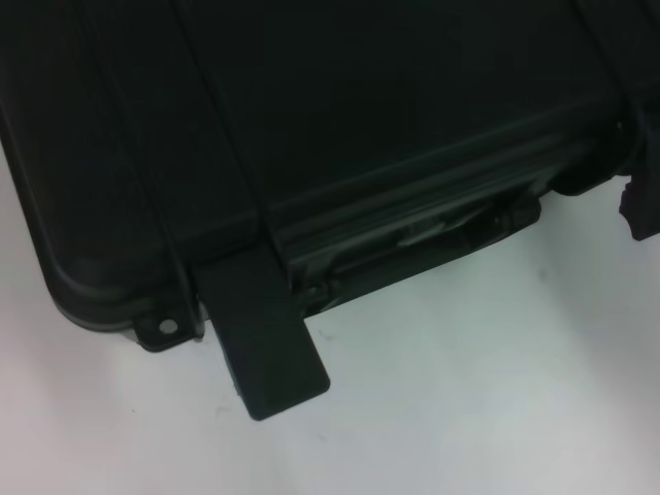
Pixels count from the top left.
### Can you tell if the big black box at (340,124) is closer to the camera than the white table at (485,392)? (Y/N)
Y

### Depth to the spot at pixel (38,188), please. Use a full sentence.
In this image, the depth of the spot at pixel (38,188) is roughly 188 millimeters.

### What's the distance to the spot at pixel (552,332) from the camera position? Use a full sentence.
The spot at pixel (552,332) lies at roughly 326 millimeters from the camera.

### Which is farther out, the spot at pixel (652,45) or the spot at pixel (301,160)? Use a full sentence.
Of the pair the spot at pixel (652,45) and the spot at pixel (301,160), the one farther out is the spot at pixel (652,45).

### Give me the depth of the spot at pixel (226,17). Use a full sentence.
Looking through the camera, the spot at pixel (226,17) is about 213 millimeters away.

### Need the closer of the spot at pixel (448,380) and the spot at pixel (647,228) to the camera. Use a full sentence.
From the camera's viewpoint, the closer of the spot at pixel (448,380) and the spot at pixel (647,228) is the spot at pixel (647,228).

